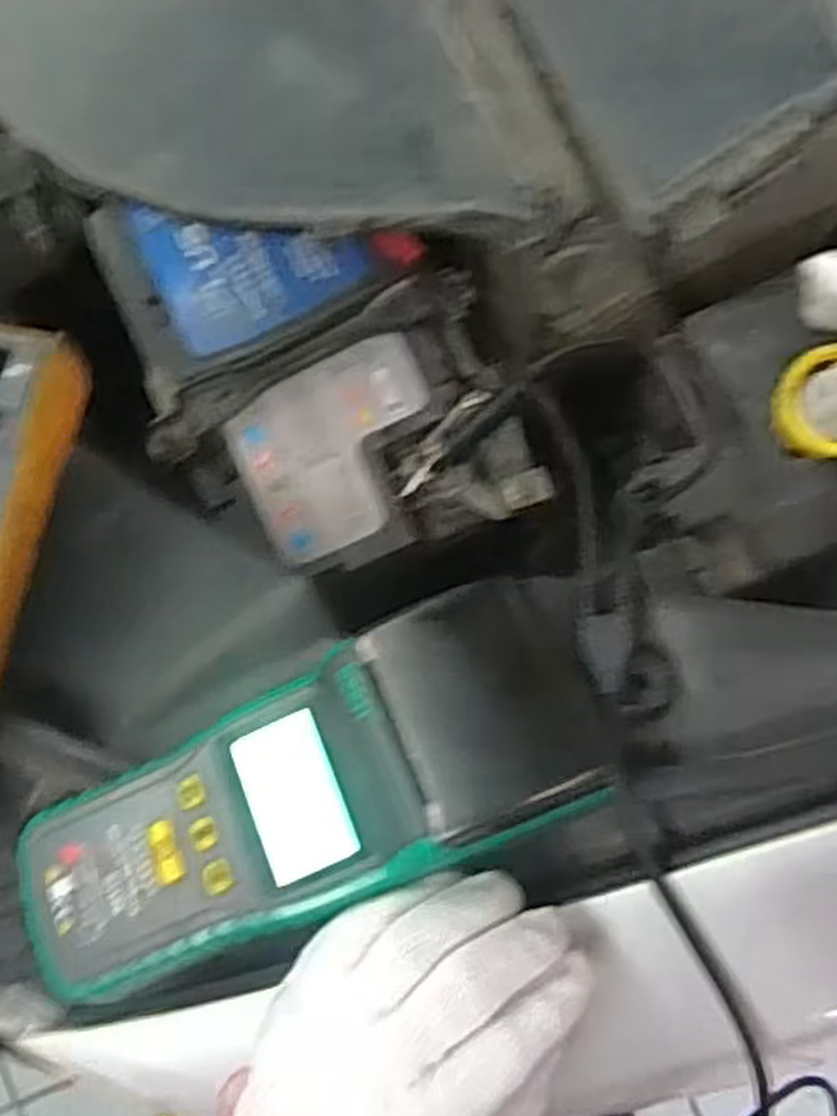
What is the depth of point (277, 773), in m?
0.344
